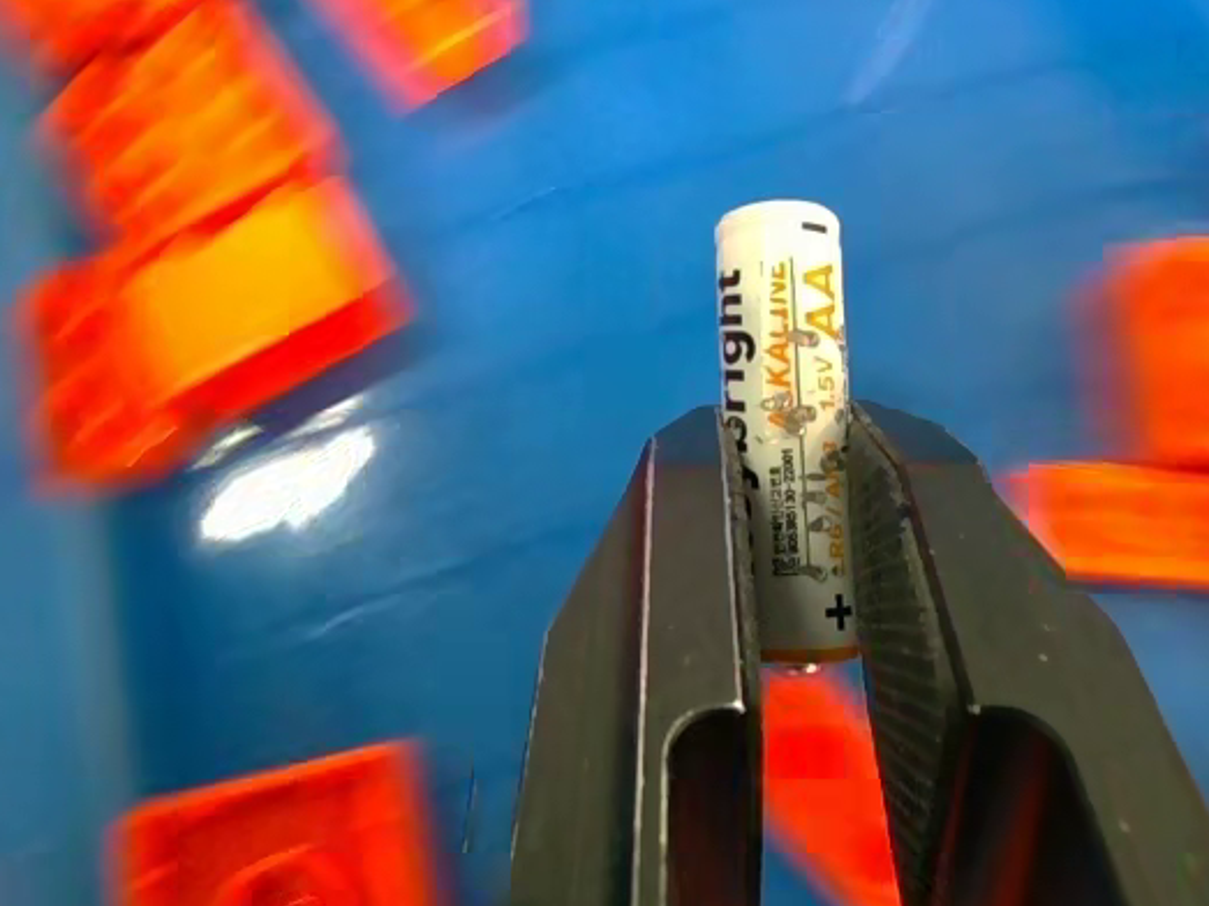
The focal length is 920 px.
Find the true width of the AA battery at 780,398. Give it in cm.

Around 1.1cm, I'd say.

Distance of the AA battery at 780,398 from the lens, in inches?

3.7in, roughly.

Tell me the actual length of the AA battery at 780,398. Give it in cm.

Best guess, 4.7cm.

